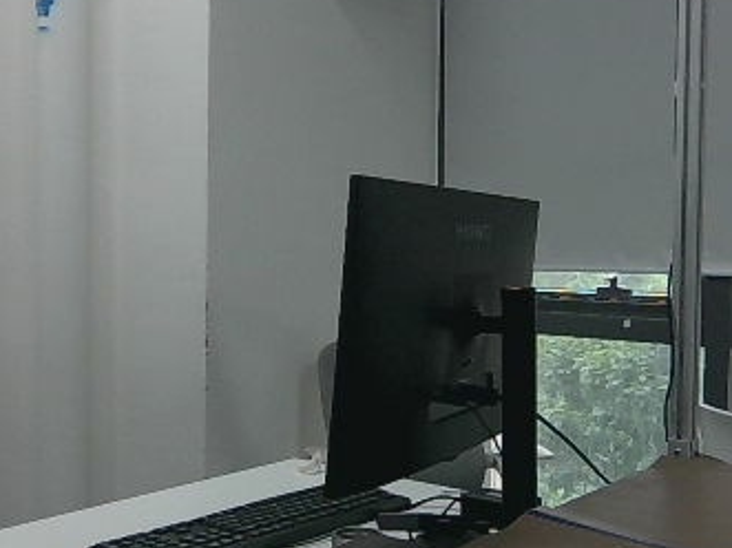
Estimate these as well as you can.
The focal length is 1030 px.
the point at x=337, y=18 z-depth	2.759 meters
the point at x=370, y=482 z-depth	1.043 meters
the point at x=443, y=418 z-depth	1.175 meters
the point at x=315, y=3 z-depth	2.687 meters
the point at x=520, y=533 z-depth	0.989 meters
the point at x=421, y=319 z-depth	1.110 meters
